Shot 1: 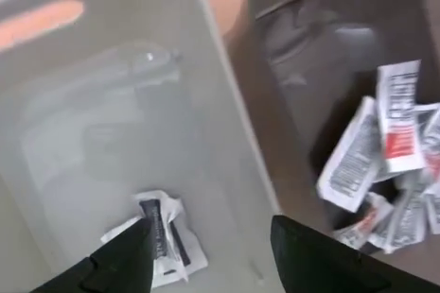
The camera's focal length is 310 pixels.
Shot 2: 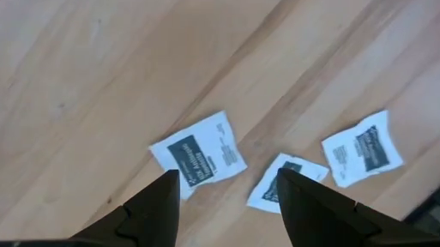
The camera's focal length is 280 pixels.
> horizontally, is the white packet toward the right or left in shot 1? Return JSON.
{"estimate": "right"}
